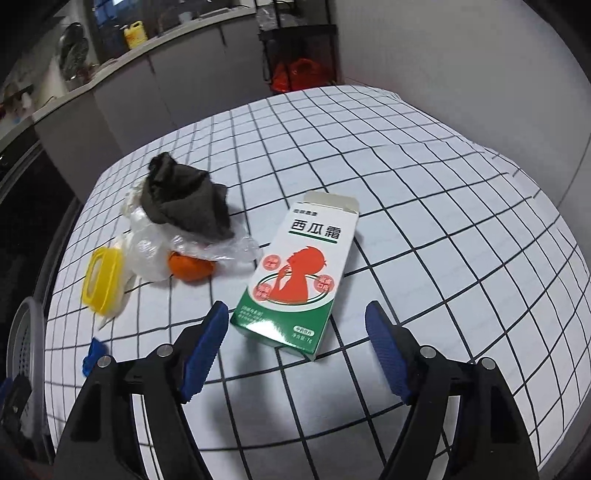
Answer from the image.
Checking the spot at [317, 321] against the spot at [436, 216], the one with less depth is the spot at [317, 321].
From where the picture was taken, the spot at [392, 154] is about 23.2 centimeters away.
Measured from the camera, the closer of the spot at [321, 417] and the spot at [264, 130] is the spot at [321, 417].
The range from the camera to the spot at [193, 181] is 16.1 centimeters.
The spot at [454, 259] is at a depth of 14.6 centimeters.
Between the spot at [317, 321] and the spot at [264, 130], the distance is 30.2 centimeters.
